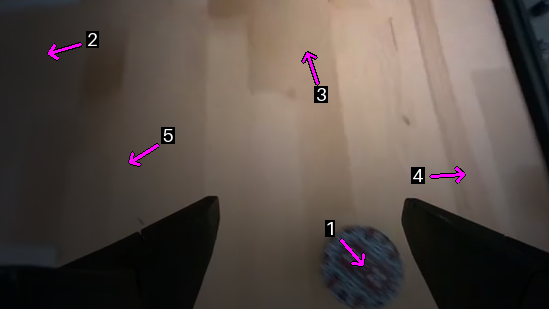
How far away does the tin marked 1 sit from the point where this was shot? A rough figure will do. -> About 22 cm.
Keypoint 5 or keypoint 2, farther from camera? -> Keypoint 2 is the farther one.
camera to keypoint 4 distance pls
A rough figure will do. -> Its depth is about 28 cm.
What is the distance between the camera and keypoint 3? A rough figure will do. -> 33 cm or so.
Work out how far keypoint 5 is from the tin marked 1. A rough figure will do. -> My estimate is 24 cm.
